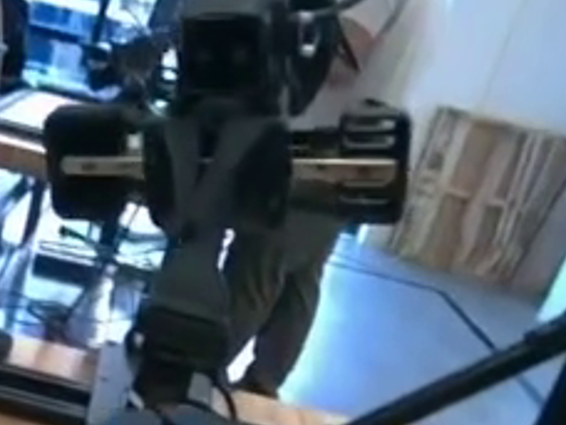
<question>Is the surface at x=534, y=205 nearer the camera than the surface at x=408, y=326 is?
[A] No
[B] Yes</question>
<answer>A</answer>
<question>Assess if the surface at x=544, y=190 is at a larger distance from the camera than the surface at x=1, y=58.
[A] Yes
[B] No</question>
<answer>A</answer>
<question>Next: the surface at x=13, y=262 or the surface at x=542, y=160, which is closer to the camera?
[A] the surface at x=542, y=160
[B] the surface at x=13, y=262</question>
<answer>B</answer>
